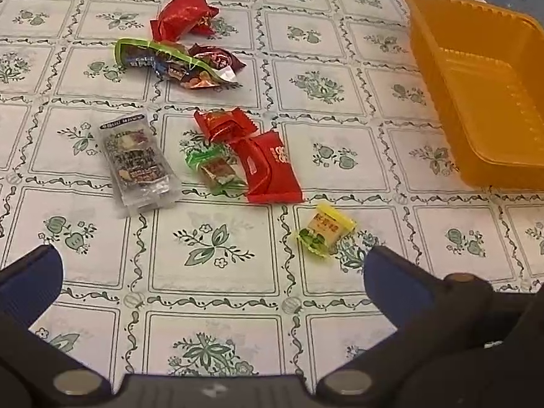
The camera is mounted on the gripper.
To shift a digital zoom from framing the red packet at (x=273, y=183) to framing the red wrapper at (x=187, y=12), which horizontal direction must the view pan in the image, left or right?
Options: left | right
left
With y measured upward from the image's bottom edge, which of the red packet at (x=273, y=183) or the red wrapper comes first when sorting by y descending?
Options: the red wrapper | the red packet
the red wrapper
A person facing toward the camera: which side of the red packet at (x=273, y=183) is the red wrapper on for them, right or left?
Options: right | left
right
